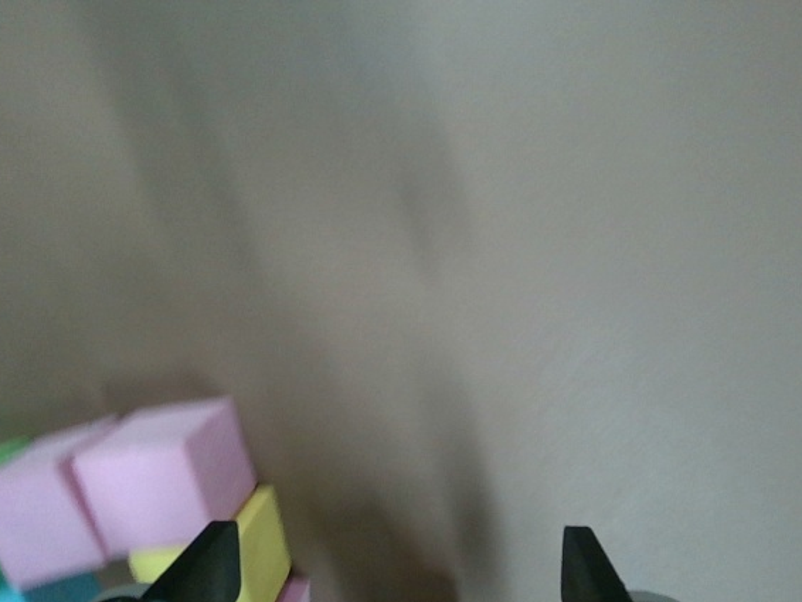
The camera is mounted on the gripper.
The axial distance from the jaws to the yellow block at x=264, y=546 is 5.9 inches.
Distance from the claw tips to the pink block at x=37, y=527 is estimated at 9.5 inches.
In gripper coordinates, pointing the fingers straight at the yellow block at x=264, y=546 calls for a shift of 3.6 inches to the left and 2.7 inches down.
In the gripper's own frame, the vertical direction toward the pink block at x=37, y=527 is down.
